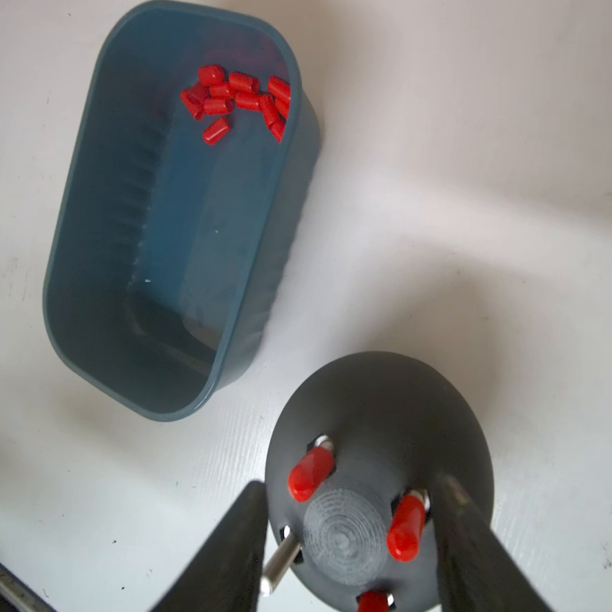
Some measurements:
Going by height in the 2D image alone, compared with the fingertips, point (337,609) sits lower.
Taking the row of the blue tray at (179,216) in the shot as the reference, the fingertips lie below it.
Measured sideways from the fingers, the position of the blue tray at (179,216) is 15 cm to the left.
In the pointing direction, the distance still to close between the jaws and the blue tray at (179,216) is 24 cm.
